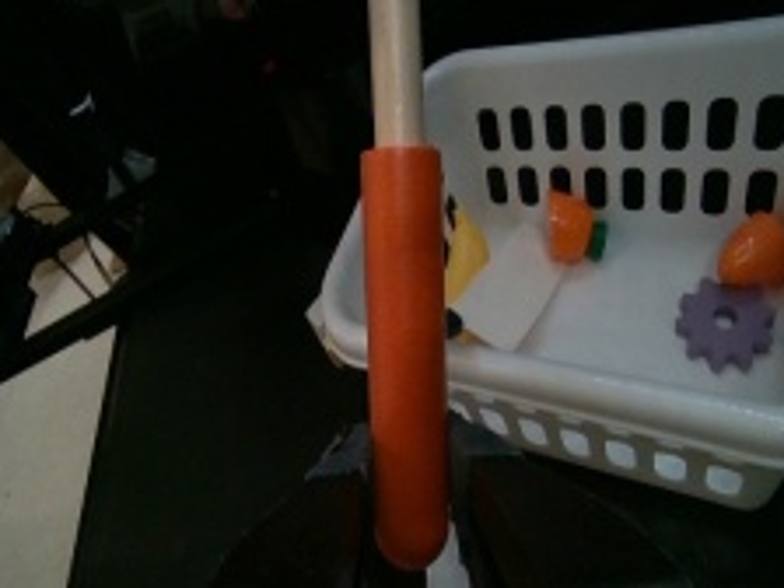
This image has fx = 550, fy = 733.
Before I do anything, I need to know how wide the orange grip at pixel (400, 187) is. (Unit: inches) Digits only.
0.7
distance from camera to the orange grip at pixel (400, 187)? (Unit: inches) Digits only.
4.7
